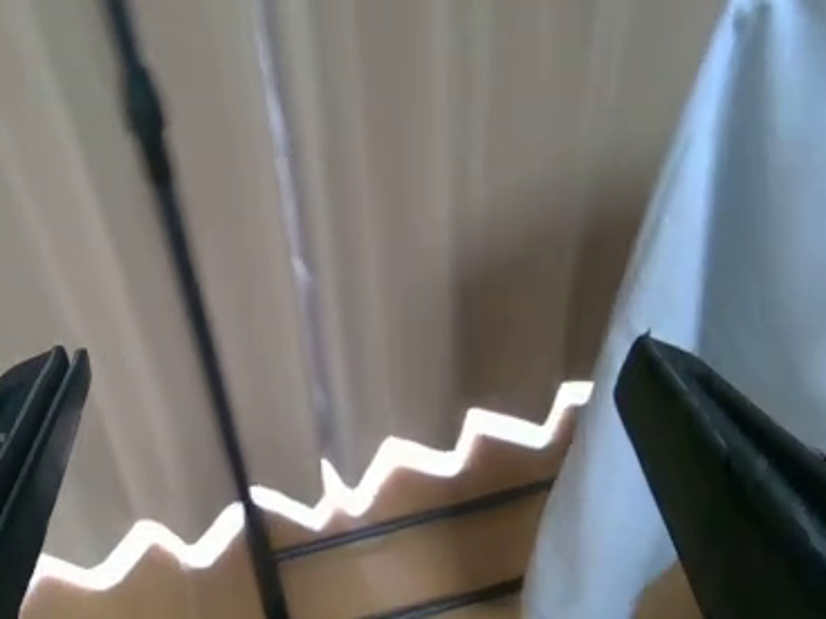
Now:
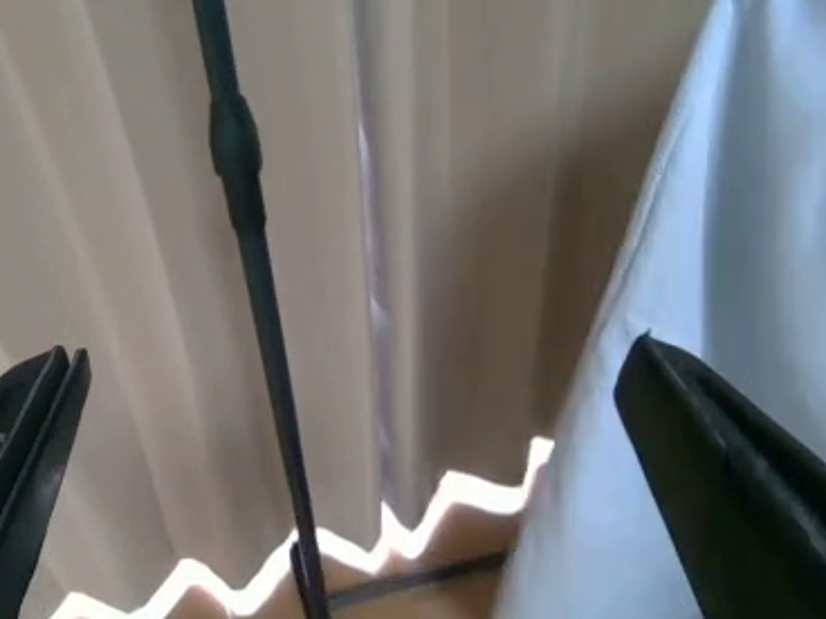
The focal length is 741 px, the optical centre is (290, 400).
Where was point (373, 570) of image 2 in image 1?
[318, 527]
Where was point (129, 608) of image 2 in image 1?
[90, 565]
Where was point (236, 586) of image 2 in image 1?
[190, 542]
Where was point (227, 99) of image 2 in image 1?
[130, 62]
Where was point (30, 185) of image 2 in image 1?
out of view
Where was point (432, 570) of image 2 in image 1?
[374, 526]
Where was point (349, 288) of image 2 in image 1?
[274, 252]
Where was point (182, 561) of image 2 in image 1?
[141, 522]
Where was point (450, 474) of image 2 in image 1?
[390, 439]
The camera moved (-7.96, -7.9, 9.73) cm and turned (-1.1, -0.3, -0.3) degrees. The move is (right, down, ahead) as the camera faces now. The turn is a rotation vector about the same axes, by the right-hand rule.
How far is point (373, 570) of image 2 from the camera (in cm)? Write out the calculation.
In image 1: (318, 527)
Lens distortion: small
Without the rotation = (318, 527) rotated by (1.1, 0.3, 0.3) degrees = (321, 513)
Disparity in y = 513 - 570 = -57 px
Pixels from centre = 513 - 400 = 113 px
Depth = (focal length · move down - pixels from centre · move ahead) / disparity = (741 · (-7.9) - 113 · 9.73) / (-57) = (-5853.9 - 1099.49) / (-57) = -6953.39 / (-57) = 122.0 cm
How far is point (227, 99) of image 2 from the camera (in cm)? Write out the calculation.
In image 1: (130, 62)
Lens distortion: small
Without the rotation = (130, 62) rotated by (1.1, 0.3, 0.3) degrees = (134, 44)
Disparity in x = 134 - 227 = -93 px
Pixels from centre = 134 - 290 = -156 px
Depth = (focal length · move right - pixels from centre · move ahead) / disparity = (741 · (-7.96) - (-156) · 9.73) / (-93) = (-5898.36 - (-1517.88)) / (-93) = -4380.48 / (-93) = 47.1 cm
